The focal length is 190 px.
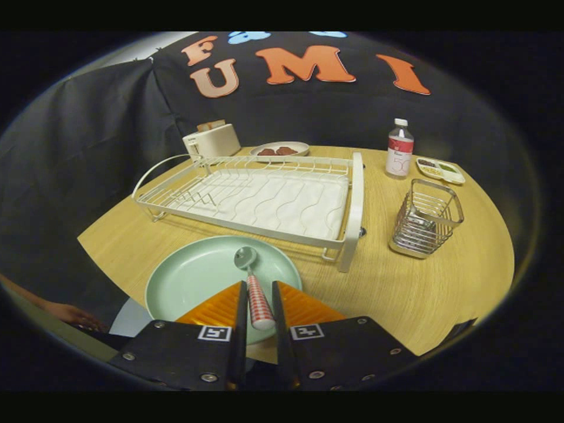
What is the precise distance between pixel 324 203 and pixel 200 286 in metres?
0.276

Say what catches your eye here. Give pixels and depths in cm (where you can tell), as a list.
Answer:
- round wooden table (399,294): 20.7 cm
- bottle (399,148): 36.5 cm
- white dish rack (258,197): 42.3 cm
- pale green plate (191,275): 24.1 cm
- wire basket (425,218)
- spoon (251,282)

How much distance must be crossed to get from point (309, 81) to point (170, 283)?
79.9cm

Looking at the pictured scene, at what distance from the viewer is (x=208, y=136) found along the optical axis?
1.868 ft

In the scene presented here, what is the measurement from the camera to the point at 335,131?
0.655 metres

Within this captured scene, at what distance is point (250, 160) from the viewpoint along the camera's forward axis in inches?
18.34

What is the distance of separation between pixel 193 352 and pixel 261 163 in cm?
59.5

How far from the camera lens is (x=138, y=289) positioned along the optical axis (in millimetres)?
231

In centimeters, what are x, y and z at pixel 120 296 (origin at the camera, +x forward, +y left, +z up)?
(89.2, 114.4, -71.9)

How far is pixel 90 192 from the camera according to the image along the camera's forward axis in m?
0.596

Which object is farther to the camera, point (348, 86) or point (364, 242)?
point (348, 86)

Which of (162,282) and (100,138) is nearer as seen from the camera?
(162,282)

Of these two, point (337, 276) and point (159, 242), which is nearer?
point (337, 276)

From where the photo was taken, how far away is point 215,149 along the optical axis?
2.006 feet

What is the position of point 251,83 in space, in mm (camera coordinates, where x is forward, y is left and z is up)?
(621, 96, 613)

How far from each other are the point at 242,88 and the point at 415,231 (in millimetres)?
826

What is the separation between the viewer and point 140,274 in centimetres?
26.4

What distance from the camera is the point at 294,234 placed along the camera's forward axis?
8.96 inches
